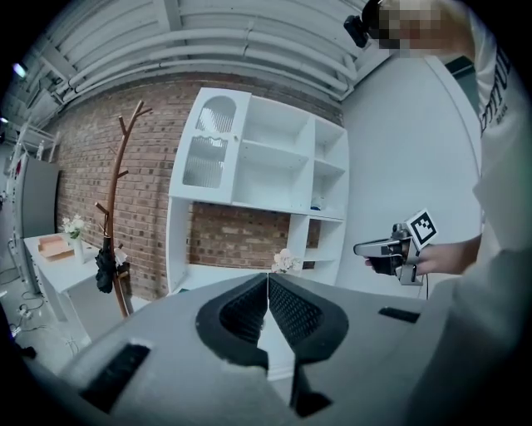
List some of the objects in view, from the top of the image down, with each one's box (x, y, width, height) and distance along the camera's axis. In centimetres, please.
white cabinet: [170, 89, 81, 114]; 53.1 cm
white cabinet: [233, 97, 81, 116]; 84.2 cm
white cabinet: [312, 118, 36, 100]; 86.2 cm
white cabinet: [287, 215, 59, 70]; 86.1 cm
white flower bouquet: [272, 249, 31, 24]; 61.6 cm

